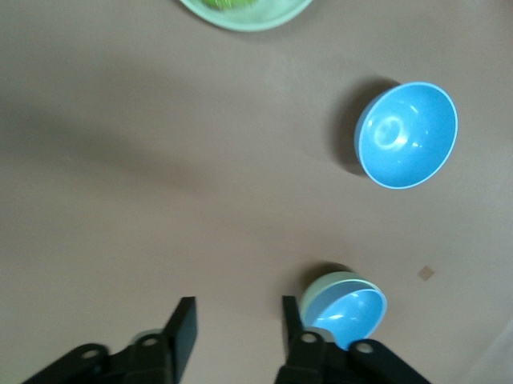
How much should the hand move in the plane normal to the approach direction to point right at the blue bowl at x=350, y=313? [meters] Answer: Right 0.156 meters, then down 0.155 meters.
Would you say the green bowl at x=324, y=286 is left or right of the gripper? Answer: Right.
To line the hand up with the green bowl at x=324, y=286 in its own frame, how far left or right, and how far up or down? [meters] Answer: Right 0.104 meters, then down 0.094 meters.
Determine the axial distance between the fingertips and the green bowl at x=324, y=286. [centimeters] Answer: 27.6 centimeters.
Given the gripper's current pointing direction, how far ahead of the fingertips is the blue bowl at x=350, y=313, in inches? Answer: 12.5 inches.
